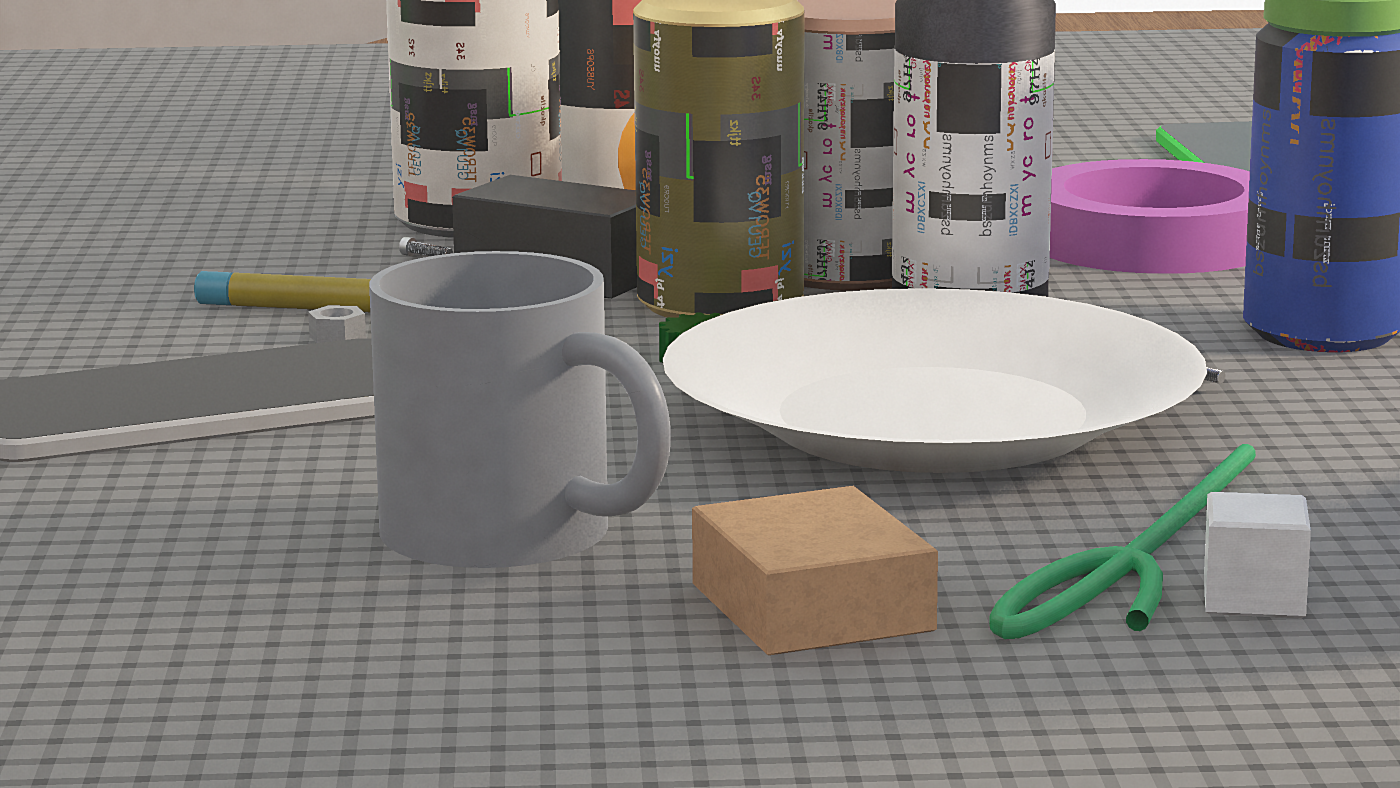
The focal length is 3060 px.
For this image, determine the depth of the can @ 718,153.
A) 583 millimetres
B) 824 millimetres
C) 1163 millimetres
Answer: C) 1163 millimetres
For this image, determine the depth of the spot at pixel 40,21.
A) 3113 millimetres
B) 4733 millimetres
Answer: B) 4733 millimetres
For this image, determine the depth of the spot at pixel 296,330.
A) 667 millimetres
B) 1183 millimetres
Answer: B) 1183 millimetres
For this image, determine the depth of the block @ 1256,555.
A) 433 millimetres
B) 1784 millimetres
C) 879 millimetres
D) 3622 millimetres
Answer: C) 879 millimetres
For this image, determine the depth of the spot at pixel 367,437.
A) 426 millimetres
B) 1053 millimetres
C) 271 millimetres
D) 670 millimetres
Answer: B) 1053 millimetres
For this image, determine the depth of the spot at pixel 1079,35.
A) 408 millimetres
B) 1766 millimetres
C) 665 millimetres
D) 1084 millimetres
Answer: B) 1766 millimetres
